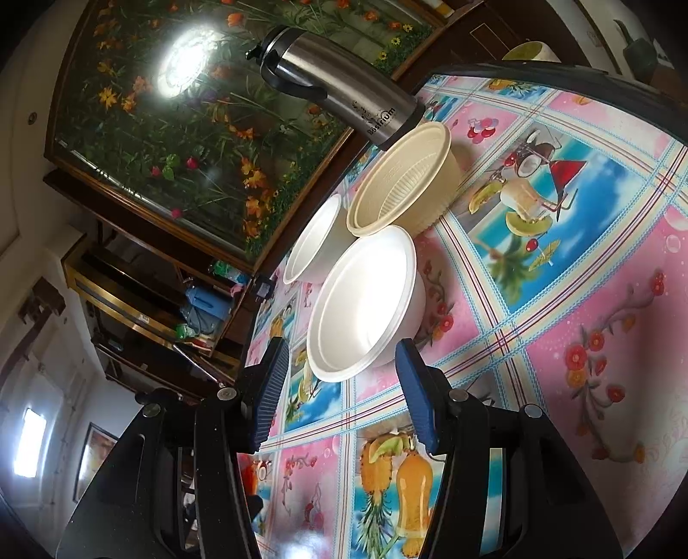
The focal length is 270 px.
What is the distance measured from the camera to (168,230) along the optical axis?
1.41m

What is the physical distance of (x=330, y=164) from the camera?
3.883 feet

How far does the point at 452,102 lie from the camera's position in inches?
11.90

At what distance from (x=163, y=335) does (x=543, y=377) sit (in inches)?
103.55

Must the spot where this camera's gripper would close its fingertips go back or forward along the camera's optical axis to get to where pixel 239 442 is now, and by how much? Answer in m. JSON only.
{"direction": "back", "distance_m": 0.065}

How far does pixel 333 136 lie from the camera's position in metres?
1.15

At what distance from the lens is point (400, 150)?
0.904 ft

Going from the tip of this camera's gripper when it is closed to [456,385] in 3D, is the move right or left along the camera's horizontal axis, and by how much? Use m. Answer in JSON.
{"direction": "right", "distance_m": 0.067}

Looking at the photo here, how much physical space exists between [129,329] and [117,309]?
1.76m

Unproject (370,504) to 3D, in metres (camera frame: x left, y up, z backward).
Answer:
(-0.020, -0.152, -0.132)

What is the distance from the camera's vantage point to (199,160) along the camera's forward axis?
1195 millimetres

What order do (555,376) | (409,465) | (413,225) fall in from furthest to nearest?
(413,225), (409,465), (555,376)

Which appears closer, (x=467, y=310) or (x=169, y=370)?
(x=467, y=310)

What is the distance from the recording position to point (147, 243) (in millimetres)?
1452

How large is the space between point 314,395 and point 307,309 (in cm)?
16.4

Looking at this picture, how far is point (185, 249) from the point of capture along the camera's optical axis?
1.63m

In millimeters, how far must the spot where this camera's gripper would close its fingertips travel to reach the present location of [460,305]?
89

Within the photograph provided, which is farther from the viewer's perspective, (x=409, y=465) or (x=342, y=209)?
(x=342, y=209)

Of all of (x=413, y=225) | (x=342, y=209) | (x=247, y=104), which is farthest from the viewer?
(x=247, y=104)

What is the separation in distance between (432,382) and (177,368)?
431.6 centimetres

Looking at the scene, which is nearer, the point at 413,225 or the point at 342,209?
the point at 413,225

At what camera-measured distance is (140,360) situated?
9.658 ft

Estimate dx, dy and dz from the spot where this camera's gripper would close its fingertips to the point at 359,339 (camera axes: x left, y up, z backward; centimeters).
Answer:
(-1.6, -1.8, -11.5)

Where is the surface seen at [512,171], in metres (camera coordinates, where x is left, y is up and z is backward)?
(-0.135, 0.087, -0.164)

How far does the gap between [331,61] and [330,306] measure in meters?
0.38

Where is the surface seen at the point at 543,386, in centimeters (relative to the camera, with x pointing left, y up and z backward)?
(-9.6, -5.0, -9.1)

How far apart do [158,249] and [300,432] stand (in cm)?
177.0
